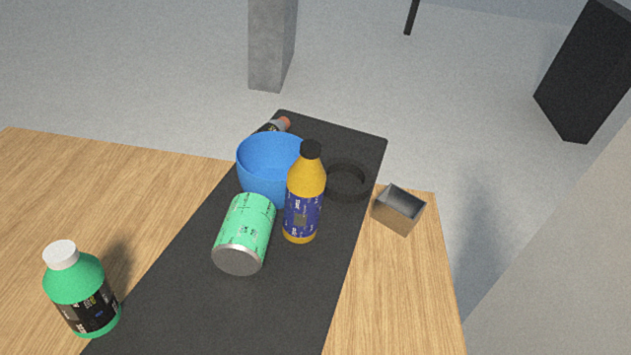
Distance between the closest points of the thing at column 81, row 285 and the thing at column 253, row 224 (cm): 12.6
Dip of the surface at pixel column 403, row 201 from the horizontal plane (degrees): 90
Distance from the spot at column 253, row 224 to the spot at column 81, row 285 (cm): 21.8
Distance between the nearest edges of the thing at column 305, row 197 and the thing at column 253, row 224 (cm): 1.2
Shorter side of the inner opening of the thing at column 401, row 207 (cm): 5.2
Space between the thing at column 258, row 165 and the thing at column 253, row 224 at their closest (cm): 2.1
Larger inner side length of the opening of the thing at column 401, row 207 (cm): 6.9
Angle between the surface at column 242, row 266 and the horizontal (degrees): 90
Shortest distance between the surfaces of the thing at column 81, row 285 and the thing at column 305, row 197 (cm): 25.3
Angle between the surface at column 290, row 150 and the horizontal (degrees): 83
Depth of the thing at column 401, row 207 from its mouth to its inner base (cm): 4.4
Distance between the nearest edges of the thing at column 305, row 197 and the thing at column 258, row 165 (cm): 1.2
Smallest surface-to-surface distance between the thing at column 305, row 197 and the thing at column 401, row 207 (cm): 10.6
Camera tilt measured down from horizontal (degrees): 42
